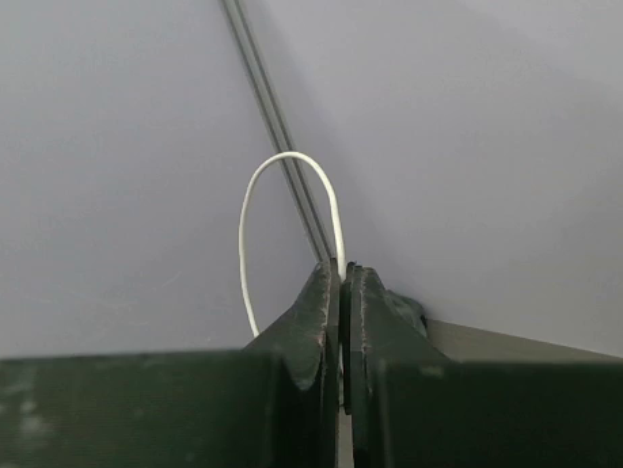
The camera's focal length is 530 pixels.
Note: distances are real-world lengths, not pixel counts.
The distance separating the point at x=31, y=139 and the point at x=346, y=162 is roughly 48.8 cm.
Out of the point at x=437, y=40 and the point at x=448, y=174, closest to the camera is the point at x=437, y=40.
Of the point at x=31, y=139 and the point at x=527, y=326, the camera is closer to the point at x=31, y=139.
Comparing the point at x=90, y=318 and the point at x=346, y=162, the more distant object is the point at x=346, y=162.
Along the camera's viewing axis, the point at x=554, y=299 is 82.2 cm out.
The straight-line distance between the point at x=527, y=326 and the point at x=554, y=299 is 9.0 cm.
